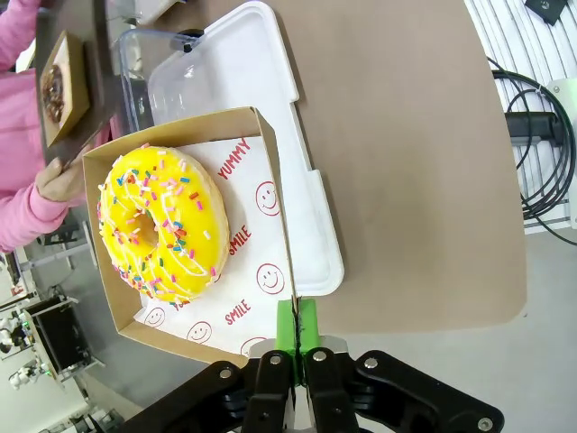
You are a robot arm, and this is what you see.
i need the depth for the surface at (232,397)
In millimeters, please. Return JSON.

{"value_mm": 92}

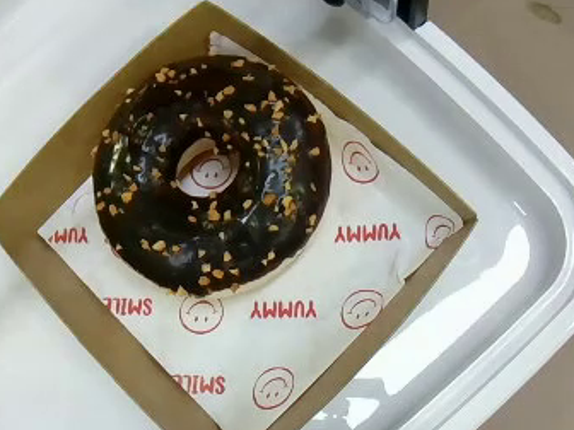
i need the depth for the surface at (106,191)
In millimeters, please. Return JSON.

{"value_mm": 227}

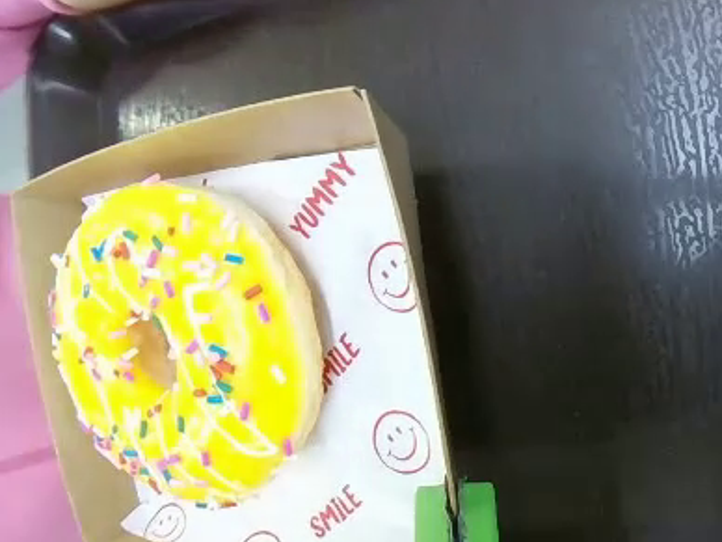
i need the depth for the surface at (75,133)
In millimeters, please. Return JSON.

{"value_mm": 247}

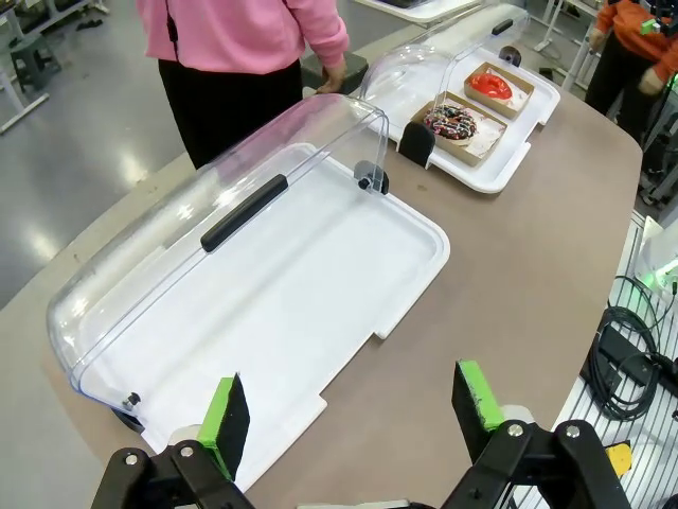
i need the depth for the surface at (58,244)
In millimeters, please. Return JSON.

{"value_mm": 1560}

